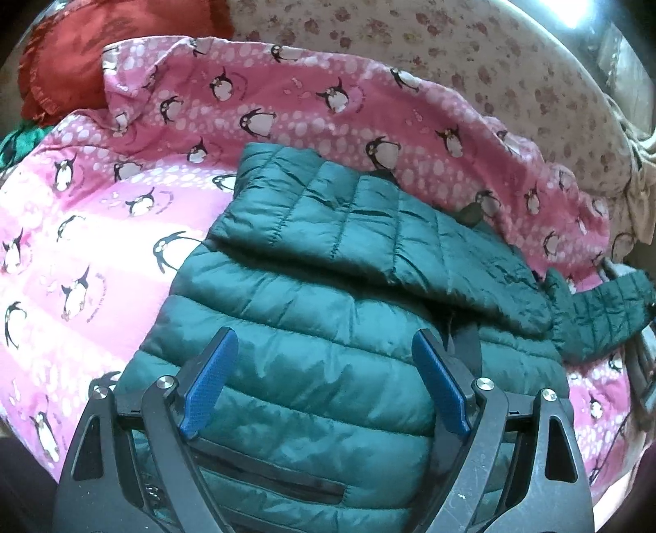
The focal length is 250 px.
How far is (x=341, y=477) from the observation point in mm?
107

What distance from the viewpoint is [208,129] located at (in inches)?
12.84

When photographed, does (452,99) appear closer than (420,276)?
No

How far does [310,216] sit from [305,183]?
51 mm

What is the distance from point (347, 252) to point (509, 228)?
0.347 m

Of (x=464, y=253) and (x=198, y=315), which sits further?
(x=464, y=253)

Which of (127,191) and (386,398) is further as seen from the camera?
(127,191)

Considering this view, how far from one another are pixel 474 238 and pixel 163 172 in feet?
1.425

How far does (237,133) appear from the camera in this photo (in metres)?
0.327

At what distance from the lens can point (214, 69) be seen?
0.912 feet

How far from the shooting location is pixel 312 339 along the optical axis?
0.158 m

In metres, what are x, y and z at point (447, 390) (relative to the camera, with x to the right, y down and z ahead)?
(0.043, 0.043, 0.074)

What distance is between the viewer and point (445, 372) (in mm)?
80

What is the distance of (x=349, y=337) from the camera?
6.46 inches

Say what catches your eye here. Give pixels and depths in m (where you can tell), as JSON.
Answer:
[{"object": "red cloth", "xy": [66, 53]}, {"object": "floral bedsheet", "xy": [471, 61]}, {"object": "pink penguin-print blanket", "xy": [82, 254]}, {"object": "dark teal quilted puffer jacket", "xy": [328, 287], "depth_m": 0.186}]

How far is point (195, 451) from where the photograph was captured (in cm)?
10.1

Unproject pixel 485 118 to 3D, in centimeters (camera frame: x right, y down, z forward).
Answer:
(25.1, -23.5, 28.5)

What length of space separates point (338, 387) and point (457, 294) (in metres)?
0.126
